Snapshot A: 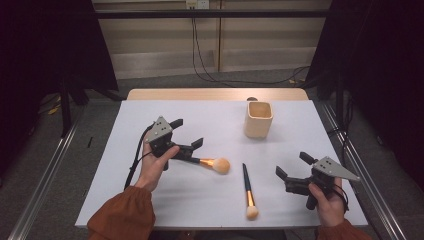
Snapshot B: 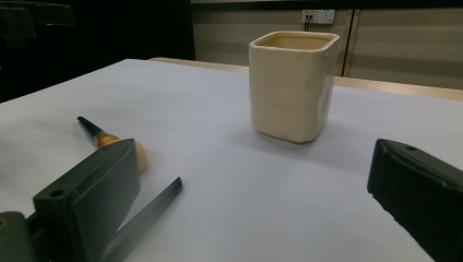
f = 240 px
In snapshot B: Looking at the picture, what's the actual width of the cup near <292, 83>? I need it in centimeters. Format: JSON {"result_cm": 9.2}
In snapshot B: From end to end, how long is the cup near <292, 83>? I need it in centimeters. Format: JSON {"result_cm": 13.4}
